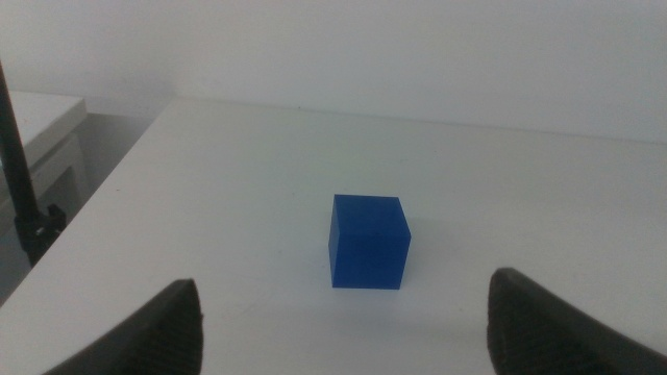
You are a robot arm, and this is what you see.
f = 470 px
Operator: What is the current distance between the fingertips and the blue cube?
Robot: It's 197 mm.
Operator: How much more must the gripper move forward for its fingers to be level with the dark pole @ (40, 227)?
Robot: Looks like 317 mm.
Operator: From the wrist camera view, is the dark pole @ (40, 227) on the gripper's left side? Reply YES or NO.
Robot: YES
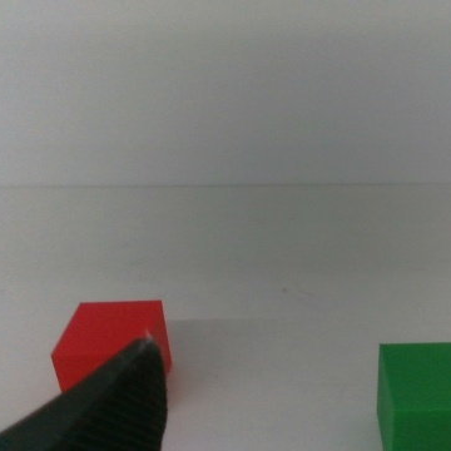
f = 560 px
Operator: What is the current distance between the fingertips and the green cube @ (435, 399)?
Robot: It's 173 mm.
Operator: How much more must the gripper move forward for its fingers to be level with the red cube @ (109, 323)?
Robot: Looks like 195 mm.
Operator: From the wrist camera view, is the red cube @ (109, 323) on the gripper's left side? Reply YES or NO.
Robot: YES
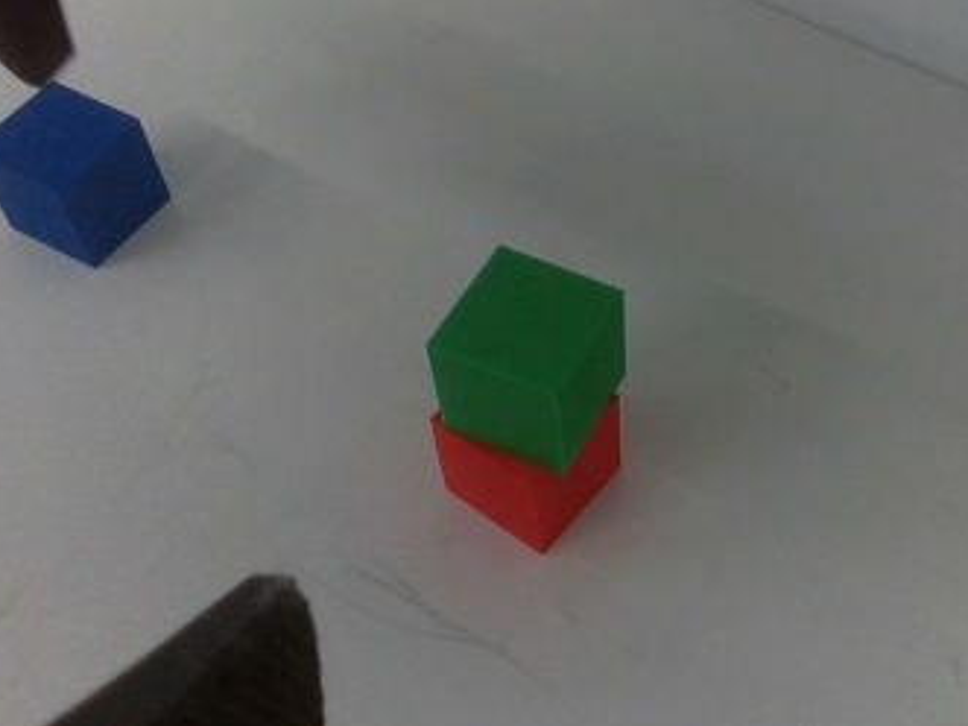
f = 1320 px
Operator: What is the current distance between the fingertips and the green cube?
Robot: It's 317 mm.
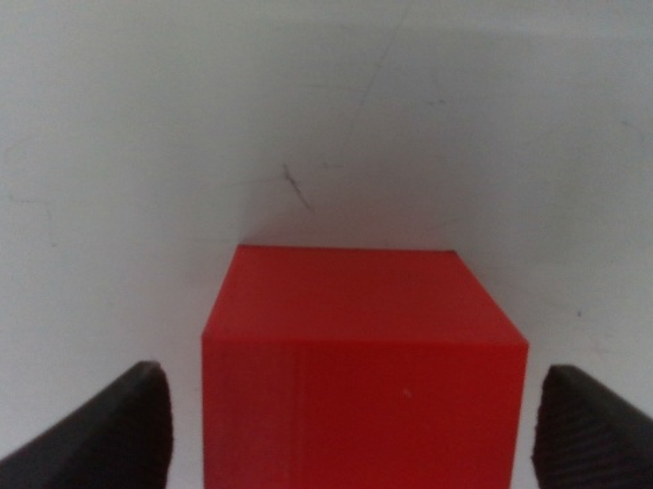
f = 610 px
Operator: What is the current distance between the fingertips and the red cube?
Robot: It's 29 mm.
